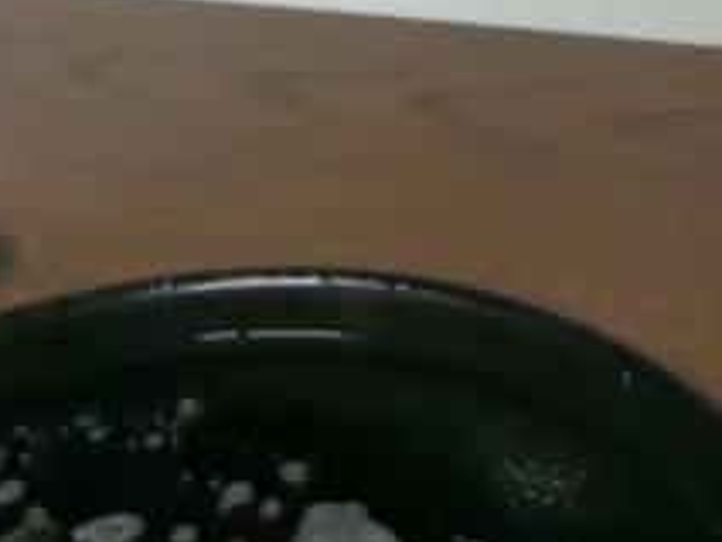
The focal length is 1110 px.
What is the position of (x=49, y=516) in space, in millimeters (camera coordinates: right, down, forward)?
(-84, 68, 340)

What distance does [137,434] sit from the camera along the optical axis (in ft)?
1.189

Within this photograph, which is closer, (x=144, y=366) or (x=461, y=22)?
(x=144, y=366)

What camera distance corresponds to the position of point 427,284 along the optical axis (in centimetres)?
39.2

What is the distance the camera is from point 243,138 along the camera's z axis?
0.537 meters

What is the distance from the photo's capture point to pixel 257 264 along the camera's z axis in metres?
0.447

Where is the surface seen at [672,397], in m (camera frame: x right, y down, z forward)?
(0.096, 0.039, 0.334)

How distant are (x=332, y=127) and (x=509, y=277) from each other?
0.152m

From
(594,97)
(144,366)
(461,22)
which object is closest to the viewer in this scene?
(144,366)

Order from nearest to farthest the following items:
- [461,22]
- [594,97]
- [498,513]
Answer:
1. [498,513]
2. [594,97]
3. [461,22]

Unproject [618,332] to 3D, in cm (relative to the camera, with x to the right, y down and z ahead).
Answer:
(9.1, 2.2, 38.7)

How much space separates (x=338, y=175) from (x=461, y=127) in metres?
0.068

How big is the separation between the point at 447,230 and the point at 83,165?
17.6cm

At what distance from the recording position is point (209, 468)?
0.347m

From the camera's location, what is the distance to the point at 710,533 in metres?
0.300

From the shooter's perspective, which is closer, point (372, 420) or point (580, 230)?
point (372, 420)

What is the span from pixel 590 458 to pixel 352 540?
7.3 centimetres

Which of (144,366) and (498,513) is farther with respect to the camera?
(144,366)

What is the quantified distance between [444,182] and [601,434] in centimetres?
17.7

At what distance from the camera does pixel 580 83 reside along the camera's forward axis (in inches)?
21.80

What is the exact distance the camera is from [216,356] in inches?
15.30

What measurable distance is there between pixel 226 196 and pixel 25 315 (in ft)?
0.376

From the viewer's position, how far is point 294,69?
596 millimetres
